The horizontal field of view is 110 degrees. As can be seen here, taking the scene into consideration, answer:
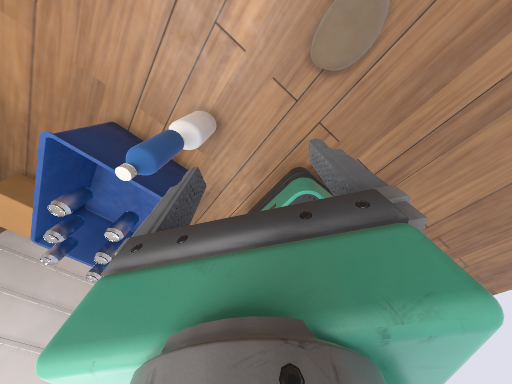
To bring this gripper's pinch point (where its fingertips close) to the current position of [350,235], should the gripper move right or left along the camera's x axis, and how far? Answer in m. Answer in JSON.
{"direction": "right", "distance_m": 0.031}

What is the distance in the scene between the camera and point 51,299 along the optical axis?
118.2 cm

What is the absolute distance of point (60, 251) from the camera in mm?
787

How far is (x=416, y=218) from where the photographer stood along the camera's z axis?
69 millimetres

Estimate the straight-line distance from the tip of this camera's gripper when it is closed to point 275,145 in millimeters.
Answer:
685

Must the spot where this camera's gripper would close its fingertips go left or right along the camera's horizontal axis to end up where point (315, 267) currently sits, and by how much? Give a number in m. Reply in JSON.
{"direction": "right", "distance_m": 0.018}

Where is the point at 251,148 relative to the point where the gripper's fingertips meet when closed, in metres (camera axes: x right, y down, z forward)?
(-0.019, -0.177, 0.667)

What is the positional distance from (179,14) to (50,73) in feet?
1.971

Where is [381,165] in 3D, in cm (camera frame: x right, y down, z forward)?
(59.2, -12.5, 85.4)

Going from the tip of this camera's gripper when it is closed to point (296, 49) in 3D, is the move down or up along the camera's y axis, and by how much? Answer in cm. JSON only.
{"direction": "up", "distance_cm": 47.9}

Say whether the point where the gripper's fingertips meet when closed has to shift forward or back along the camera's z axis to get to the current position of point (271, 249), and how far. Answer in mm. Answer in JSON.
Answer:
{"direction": "back", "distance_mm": 126}

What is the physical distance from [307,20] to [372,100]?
37.3 cm

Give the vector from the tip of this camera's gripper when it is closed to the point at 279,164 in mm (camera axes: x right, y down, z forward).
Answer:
(117, -107, 702)

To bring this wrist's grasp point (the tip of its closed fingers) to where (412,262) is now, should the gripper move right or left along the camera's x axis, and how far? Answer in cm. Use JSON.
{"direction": "right", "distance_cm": 4.0}

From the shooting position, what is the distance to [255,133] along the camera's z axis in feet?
2.665

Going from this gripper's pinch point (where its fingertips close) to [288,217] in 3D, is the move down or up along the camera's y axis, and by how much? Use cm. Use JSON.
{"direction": "down", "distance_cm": 3.7}

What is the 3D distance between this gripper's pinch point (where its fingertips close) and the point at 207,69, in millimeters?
699

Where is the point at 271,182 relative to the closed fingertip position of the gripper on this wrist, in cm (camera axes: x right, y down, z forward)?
(8.2, -2.2, 75.9)

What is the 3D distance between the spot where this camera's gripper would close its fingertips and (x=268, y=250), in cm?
13.4

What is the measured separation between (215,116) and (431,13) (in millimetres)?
798
